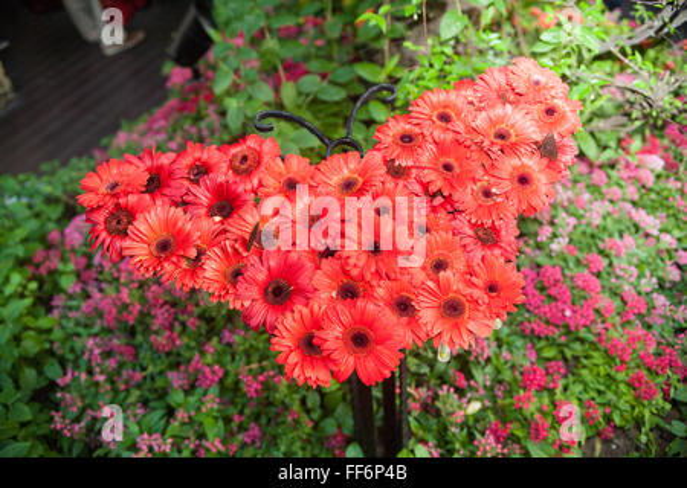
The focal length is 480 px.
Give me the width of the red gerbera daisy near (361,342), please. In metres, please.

0.088

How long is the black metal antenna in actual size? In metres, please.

0.176

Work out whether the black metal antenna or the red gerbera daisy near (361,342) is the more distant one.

black metal antenna

